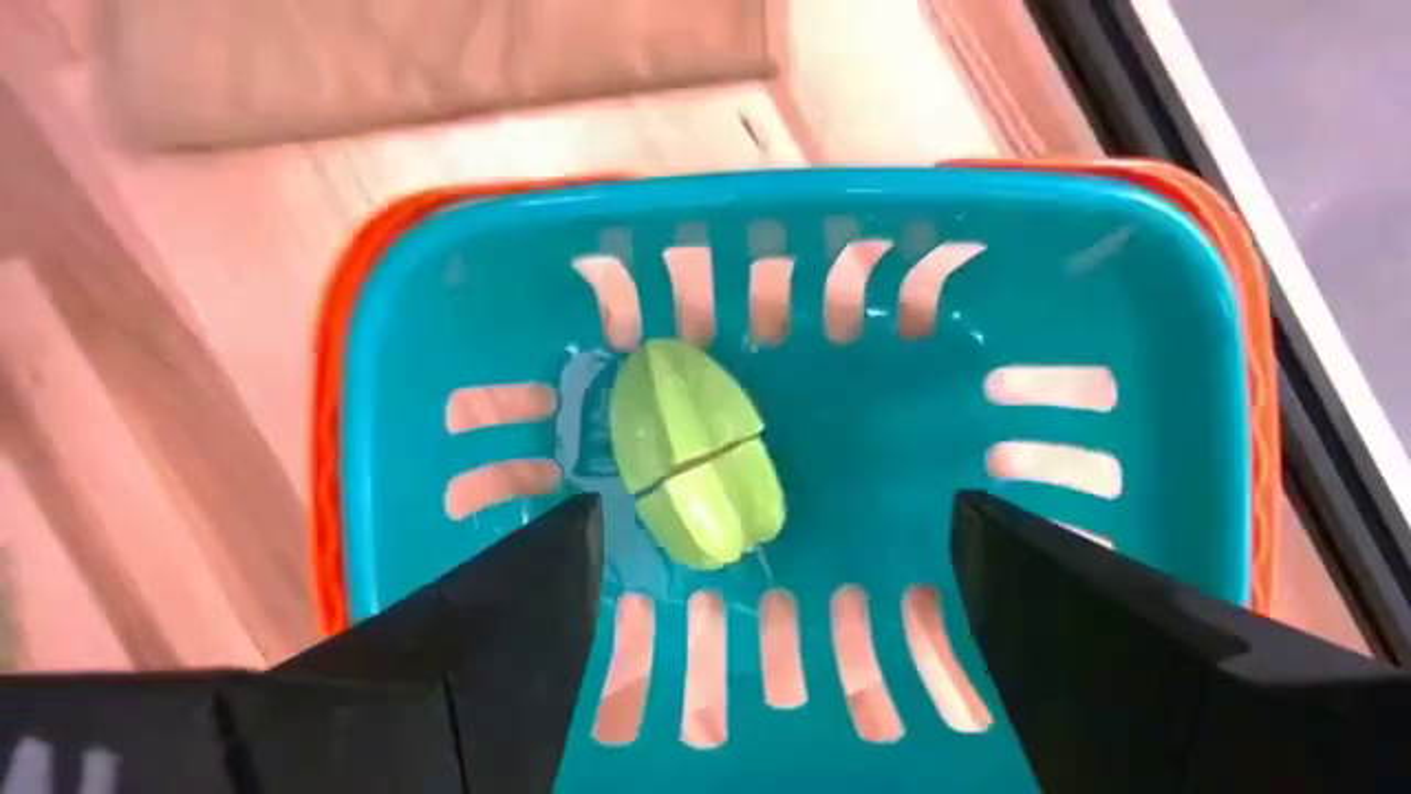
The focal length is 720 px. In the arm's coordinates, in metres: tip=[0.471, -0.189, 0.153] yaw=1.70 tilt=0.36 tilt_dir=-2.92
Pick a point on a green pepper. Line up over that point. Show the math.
Green pepper: pixel (684, 417)
Spot straight below the gripper: (767, 459)
Gap right in the image ≈ -0.026 m
Gap up in the image ≈ 0.012 m
Image right, in the arm's axes = (cos(yaw), sin(yaw)) = (cos(1.70), sin(1.70)) = (-0.129, 0.992)
Image up, in the arm's axes = (-sin(yaw), cos(yaw)) = (-0.992, -0.129)
Move = gap right * image right + gap up * image up = -0.026 * (-0.129, 0.992) + 0.012 * (-0.992, -0.129) = (-0.009, -0.027) m
New position = tip + move = (0.471, -0.189) + (-0.009, -0.027) = (0.462, -0.216) m
Length of the move = sqrt((-0.009)^2 + (-0.027)^2) = 0.028 m
Lined up before the move (within 0.02 m)? 0.028 >= 0.02, so no
